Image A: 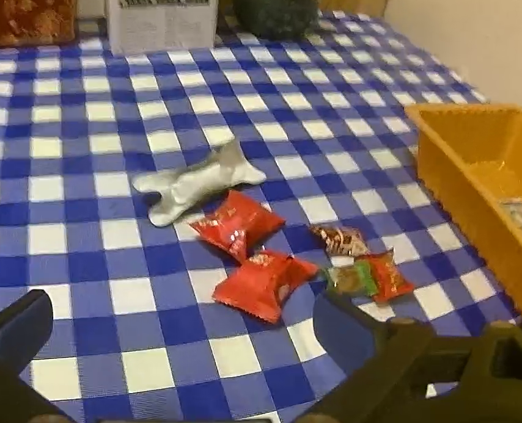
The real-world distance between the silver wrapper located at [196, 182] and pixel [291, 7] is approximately 36 centimetres.
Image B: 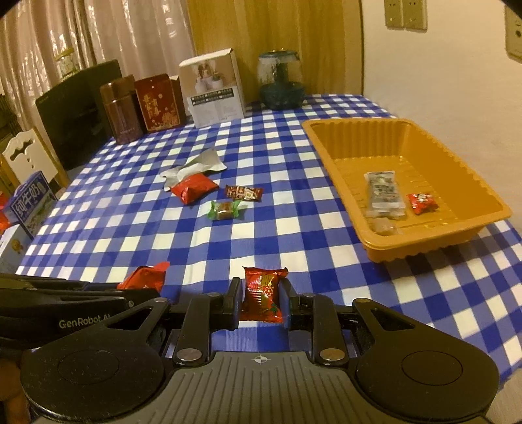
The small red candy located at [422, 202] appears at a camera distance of 27 centimetres.
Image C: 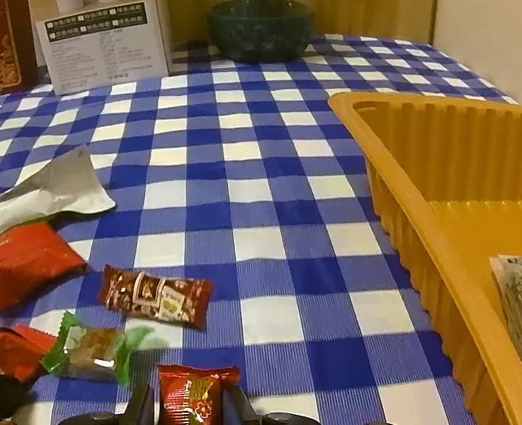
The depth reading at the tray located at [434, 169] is 28 centimetres.
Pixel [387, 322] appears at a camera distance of 21 centimetres.
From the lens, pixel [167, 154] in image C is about 34 centimetres away.
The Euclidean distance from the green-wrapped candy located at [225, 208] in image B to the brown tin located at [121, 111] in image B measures 51 centimetres.
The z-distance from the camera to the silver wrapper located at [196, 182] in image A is 36 centimetres.
